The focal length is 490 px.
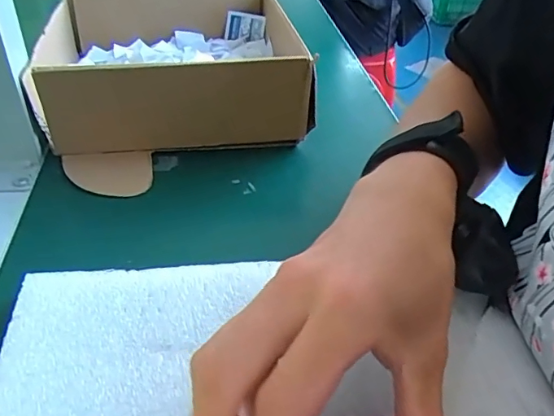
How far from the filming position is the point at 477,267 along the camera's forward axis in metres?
0.25

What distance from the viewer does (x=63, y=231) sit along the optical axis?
0.34 m

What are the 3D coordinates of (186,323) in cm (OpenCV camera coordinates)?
(-4.6, 5.9, 25.2)

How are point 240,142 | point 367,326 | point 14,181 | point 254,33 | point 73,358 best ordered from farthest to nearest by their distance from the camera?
1. point 254,33
2. point 240,142
3. point 14,181
4. point 73,358
5. point 367,326

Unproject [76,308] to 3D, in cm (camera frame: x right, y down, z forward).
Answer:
(-10.5, 5.2, 25.4)

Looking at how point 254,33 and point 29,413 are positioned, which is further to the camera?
point 254,33

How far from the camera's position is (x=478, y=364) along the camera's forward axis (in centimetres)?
24.5

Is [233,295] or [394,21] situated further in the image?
[394,21]

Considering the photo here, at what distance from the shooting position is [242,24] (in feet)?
1.71

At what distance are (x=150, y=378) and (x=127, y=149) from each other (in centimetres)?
20.8

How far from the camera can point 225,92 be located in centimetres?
37.1

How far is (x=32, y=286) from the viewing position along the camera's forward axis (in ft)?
0.86

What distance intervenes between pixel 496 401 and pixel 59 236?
280mm

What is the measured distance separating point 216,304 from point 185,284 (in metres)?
0.02

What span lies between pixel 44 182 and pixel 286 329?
0.26 m

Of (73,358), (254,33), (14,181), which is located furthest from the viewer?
(254,33)

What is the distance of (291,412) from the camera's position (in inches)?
5.83

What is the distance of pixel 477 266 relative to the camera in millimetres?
252

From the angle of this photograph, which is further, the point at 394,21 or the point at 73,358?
the point at 394,21

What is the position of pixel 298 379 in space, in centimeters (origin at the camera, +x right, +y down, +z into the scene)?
(0.7, 5.3, 15.1)

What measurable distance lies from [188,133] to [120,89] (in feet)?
0.20

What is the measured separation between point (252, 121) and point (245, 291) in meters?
0.17

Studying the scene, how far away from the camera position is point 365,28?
1286 millimetres
